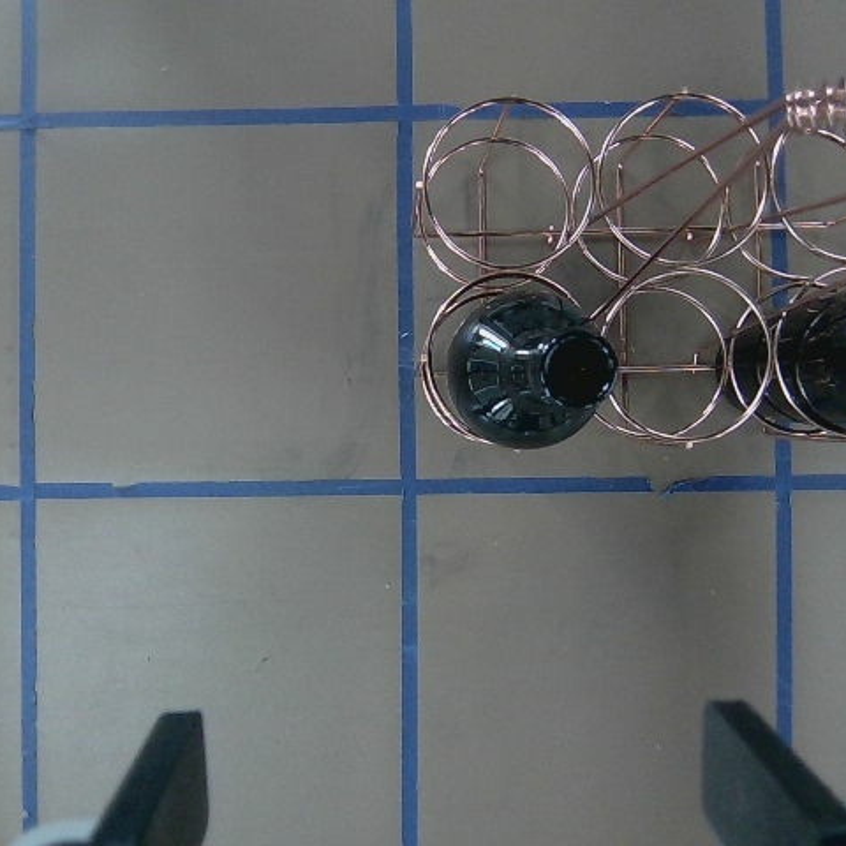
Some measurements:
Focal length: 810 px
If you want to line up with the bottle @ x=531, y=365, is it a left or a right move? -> right
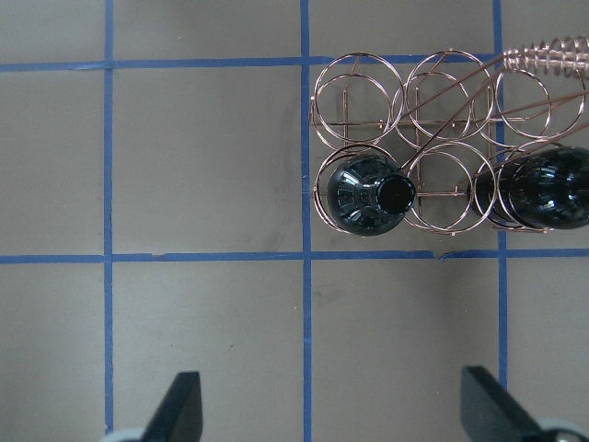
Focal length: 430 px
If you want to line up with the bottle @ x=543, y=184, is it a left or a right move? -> right
